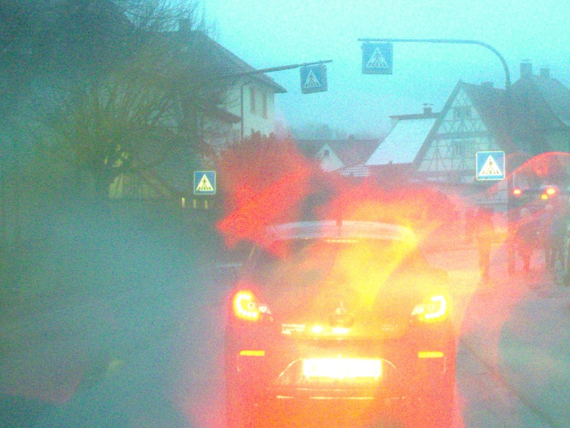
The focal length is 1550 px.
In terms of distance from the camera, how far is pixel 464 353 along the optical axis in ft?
33.2

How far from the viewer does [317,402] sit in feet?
32.8

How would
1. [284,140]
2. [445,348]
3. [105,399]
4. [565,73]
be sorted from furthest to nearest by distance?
[284,140], [565,73], [105,399], [445,348]

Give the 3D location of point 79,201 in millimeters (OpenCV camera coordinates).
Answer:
(-7207, -427, 54538)

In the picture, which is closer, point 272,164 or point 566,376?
point 566,376

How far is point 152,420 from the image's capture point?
38.2 feet

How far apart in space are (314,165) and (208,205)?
10546 millimetres

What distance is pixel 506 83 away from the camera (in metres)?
40.8

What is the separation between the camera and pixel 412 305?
10.1 metres

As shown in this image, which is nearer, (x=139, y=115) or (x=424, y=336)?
(x=424, y=336)

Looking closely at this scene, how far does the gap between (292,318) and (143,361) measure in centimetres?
101

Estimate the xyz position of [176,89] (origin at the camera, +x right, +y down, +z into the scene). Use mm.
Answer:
(-3557, -4026, 50646)

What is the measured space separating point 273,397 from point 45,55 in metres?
17.1

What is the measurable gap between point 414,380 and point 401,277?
2.21ft

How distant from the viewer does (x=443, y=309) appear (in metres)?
10.2

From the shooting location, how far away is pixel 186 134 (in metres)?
50.5

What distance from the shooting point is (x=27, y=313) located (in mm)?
22920

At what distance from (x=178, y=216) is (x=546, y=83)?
14700 mm

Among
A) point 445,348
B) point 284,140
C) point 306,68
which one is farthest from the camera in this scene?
point 284,140

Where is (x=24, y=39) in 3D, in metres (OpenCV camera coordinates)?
(-4.23, -2.81, 25.21)

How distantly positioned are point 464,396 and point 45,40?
17.1 metres

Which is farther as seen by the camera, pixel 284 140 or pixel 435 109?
pixel 284 140

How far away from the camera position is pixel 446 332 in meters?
10.1
